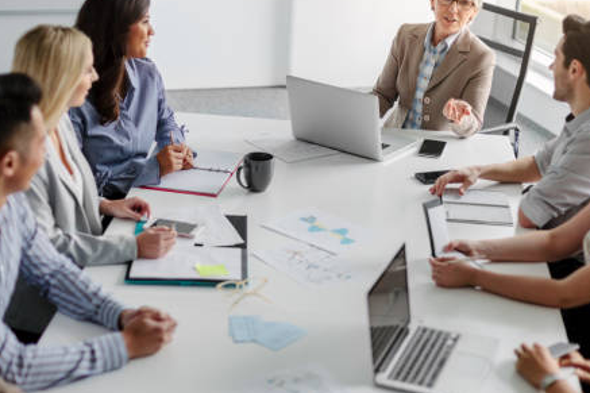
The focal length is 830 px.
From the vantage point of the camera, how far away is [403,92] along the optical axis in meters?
3.47

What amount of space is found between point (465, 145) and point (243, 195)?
0.98 meters

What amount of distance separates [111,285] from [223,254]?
11.5 inches

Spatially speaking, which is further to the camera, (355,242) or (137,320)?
(355,242)

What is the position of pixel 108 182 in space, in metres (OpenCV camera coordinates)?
(-0.61, -0.04, 2.70)

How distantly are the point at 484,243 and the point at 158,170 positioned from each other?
3.35 feet

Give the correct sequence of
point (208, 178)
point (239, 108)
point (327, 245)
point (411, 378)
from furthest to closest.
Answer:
point (239, 108) > point (208, 178) > point (327, 245) > point (411, 378)

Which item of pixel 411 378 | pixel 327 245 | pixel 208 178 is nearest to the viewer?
pixel 411 378

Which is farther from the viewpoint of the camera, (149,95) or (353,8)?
(353,8)

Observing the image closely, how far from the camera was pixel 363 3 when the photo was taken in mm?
6021

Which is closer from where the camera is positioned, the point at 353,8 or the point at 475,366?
the point at 475,366

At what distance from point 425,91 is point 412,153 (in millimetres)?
568

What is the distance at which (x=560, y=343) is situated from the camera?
1707mm

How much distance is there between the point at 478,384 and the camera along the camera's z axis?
1568mm

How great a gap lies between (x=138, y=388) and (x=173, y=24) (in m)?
4.51

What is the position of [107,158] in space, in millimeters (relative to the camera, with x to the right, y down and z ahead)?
(-611, -123, 2694)

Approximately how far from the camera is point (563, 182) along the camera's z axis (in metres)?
2.37

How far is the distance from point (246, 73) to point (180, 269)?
4.21 m

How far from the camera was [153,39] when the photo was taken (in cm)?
575

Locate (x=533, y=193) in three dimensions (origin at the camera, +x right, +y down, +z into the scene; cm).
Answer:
(68, -1, 235)

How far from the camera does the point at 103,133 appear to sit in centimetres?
265

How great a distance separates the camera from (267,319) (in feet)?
5.83

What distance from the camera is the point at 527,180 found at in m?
2.65
